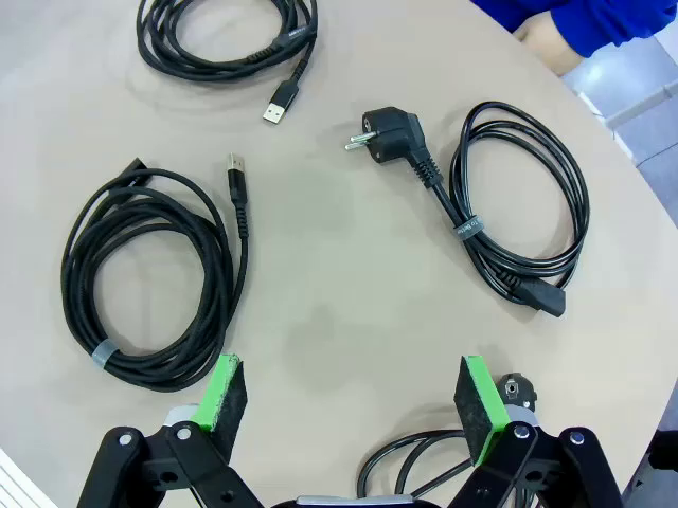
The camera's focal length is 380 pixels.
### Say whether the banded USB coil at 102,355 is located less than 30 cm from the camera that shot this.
yes

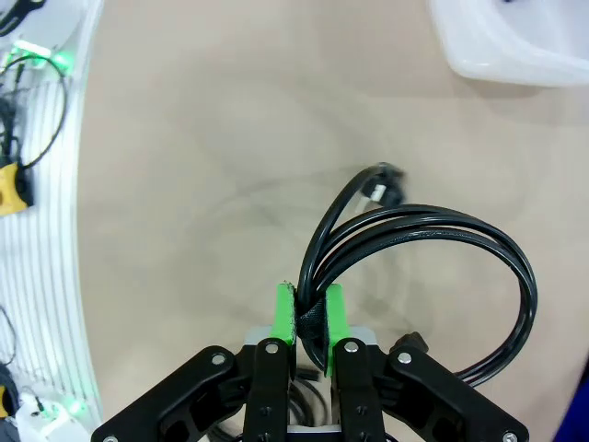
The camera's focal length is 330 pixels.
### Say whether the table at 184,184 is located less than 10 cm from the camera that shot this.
no

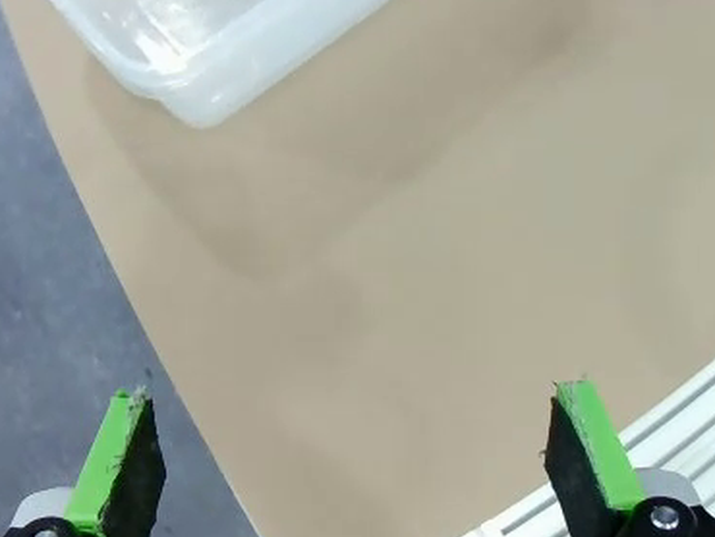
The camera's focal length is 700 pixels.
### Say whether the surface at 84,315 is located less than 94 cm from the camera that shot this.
no

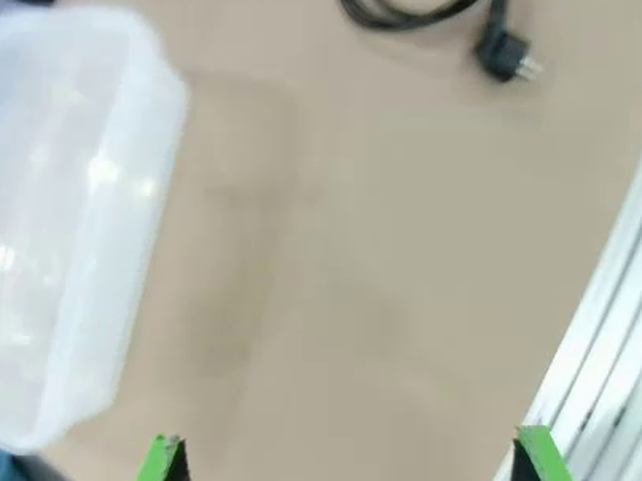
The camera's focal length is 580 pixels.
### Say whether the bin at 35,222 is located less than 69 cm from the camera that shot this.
yes

